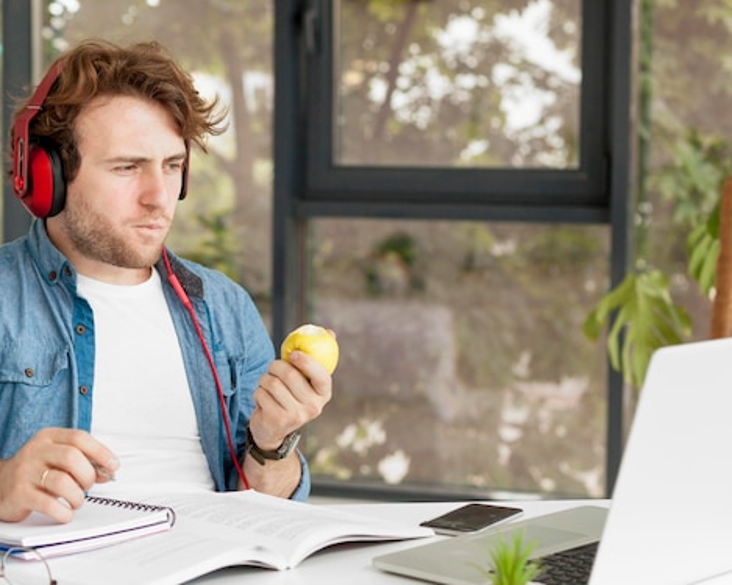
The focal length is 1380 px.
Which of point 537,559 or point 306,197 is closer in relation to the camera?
point 537,559

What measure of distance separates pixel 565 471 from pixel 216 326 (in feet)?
5.13

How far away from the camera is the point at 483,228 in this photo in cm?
346

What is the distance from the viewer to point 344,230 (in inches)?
141

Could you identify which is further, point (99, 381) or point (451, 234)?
point (451, 234)

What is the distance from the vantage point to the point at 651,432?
118 cm

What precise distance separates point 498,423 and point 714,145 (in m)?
0.86

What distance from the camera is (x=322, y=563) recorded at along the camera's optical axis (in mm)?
1441

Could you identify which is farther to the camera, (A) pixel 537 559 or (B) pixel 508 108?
(B) pixel 508 108

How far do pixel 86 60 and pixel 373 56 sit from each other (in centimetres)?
151

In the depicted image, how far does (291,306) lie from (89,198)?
62.3 inches

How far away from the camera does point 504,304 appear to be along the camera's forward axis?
3.45 m

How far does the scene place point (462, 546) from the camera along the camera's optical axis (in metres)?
1.48

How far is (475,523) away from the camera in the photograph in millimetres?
1622

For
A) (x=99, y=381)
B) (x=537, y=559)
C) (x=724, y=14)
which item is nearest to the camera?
(x=537, y=559)

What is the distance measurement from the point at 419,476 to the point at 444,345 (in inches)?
13.8

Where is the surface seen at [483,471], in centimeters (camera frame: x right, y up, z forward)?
(30, -46, 352)

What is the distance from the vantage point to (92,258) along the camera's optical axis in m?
2.06

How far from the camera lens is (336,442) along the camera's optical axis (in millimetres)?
3629

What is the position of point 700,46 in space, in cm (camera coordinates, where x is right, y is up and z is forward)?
(78, 58, 324)

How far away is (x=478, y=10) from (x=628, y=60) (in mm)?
398

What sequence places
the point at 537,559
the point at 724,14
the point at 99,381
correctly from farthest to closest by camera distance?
the point at 724,14
the point at 99,381
the point at 537,559

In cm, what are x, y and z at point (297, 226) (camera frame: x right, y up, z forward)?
(-18, 17, 361)
